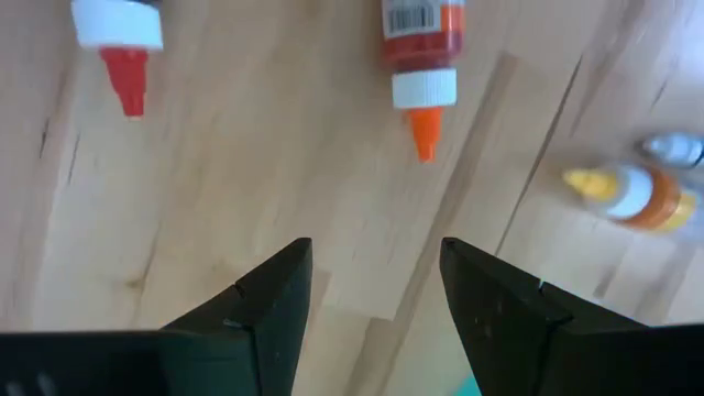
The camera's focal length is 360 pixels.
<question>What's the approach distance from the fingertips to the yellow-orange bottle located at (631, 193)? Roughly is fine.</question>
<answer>Something like 7 cm.</answer>
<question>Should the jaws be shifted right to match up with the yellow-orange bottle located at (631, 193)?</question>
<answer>Yep.</answer>
